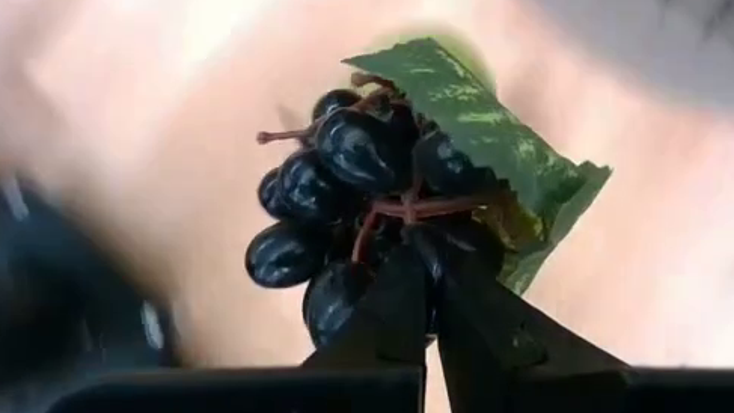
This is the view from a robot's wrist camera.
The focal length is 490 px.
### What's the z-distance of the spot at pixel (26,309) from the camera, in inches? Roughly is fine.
Its depth is about 9 inches.

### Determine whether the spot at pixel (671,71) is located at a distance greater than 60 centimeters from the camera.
no

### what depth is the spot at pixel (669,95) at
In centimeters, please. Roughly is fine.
Looks like 25 centimeters.

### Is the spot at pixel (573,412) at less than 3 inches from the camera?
yes

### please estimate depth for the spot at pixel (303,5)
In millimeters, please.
Maybe 272 millimeters.

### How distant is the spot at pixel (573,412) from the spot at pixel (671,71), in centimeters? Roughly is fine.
approx 26 centimeters

